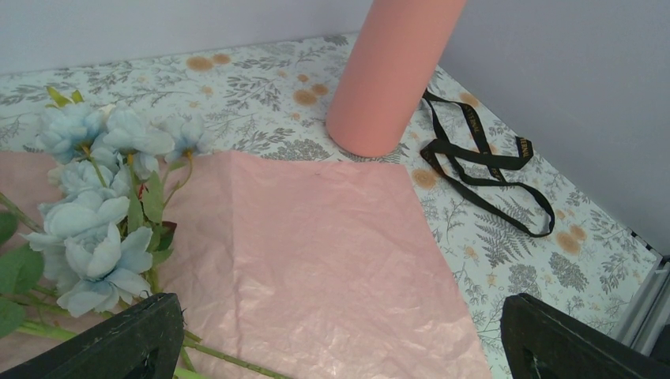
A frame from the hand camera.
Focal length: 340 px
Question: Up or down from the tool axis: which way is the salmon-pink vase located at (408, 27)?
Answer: up

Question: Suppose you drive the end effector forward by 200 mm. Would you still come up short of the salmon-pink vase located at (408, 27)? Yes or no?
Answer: yes

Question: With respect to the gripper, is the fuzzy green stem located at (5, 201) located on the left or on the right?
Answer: left

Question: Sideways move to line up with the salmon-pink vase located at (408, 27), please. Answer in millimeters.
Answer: 72 mm to the right

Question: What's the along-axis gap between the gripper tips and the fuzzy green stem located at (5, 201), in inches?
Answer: 8.2 in

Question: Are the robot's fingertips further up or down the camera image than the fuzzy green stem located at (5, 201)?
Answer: down

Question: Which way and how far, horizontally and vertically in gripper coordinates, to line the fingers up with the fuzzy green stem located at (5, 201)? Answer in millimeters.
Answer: 318 mm to the left / 75 mm down

